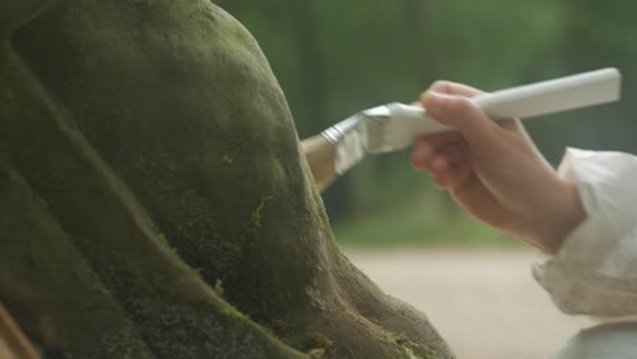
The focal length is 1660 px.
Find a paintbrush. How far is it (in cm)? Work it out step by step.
Position in the image: (418, 123)
Opposite edges: (304, 150), (619, 79)
Size in pixels = √((619 − 304)² + (150 − 79)²) = 323 px
Physical size ≈ 22.6 cm
Depth = focal length × physical size ÷ size in pixels = 1660 × 22.6 ÷ 323 = 116.1 cm
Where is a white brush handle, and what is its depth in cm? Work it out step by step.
Position in the image: (515, 104)
Opposite edges: (392, 128), (618, 82)
Size in pixels = √((618 − 392)² + (128 − 82)²) = 231 px
Physical size ≈ 15.9 cm
Depth = focal length × physical size ÷ size in pixels = 1660 × 15.9 ÷ 231 = 114.3 cm
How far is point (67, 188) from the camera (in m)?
0.970
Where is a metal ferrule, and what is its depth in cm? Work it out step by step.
Position in the image: (347, 142)
Opposite edges: (342, 173), (353, 116)
Size in pixels = √((353 − 342)² + (173 − 116)²) = 58 px
Physical size ≈ 4.1 cm
Depth = focal length × physical size ÷ size in pixels = 1660 × 4.1 ÷ 58 = 117.3 cm
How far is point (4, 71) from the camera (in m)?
0.972
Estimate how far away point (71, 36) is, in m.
0.997
